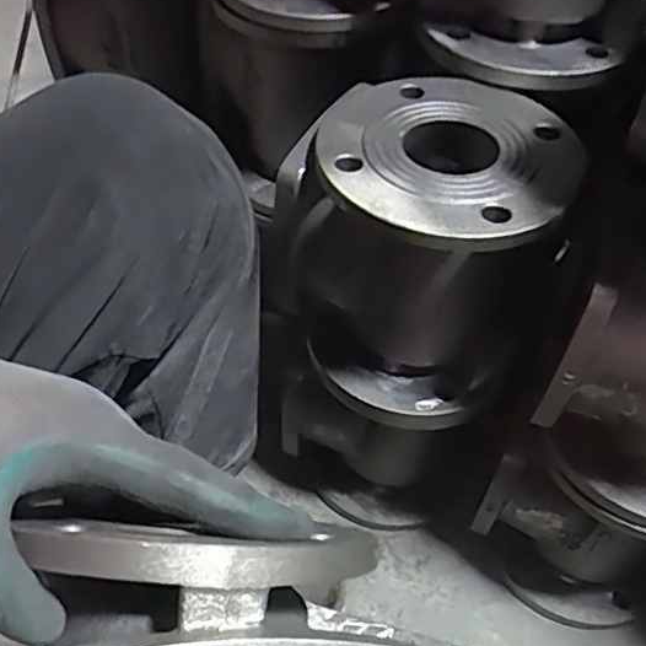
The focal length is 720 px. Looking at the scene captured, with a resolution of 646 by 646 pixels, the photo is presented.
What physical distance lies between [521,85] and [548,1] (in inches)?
2.26

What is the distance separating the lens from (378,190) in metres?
0.454

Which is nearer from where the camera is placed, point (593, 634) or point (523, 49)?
point (523, 49)

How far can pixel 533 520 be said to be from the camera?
2.047 ft

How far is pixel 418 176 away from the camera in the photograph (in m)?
0.463

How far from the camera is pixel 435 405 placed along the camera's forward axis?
56.1 cm

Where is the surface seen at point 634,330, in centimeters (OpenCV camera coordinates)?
(19.4, 0.6, 46.1)

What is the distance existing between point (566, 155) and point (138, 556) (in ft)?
1.279

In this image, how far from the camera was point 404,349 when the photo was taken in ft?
1.876

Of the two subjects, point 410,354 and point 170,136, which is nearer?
point 170,136

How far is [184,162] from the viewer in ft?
1.092

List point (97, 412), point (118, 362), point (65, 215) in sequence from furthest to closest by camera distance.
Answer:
point (118, 362) → point (65, 215) → point (97, 412)

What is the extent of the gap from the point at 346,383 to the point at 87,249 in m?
0.298

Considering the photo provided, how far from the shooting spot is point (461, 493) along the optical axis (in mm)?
653

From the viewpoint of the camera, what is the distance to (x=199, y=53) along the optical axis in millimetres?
734

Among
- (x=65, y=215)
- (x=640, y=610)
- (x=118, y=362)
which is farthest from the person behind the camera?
(x=640, y=610)

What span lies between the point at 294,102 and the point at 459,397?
305 mm

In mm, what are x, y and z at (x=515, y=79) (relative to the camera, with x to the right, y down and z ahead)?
(134, -170, 533)

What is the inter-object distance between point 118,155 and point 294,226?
8.92 inches

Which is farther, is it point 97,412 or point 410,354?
point 410,354

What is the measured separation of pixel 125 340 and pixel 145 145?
0.096 meters

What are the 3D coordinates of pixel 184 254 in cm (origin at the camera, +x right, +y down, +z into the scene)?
(-6.6, -3.2, 34.3)

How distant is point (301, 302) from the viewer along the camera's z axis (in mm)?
588
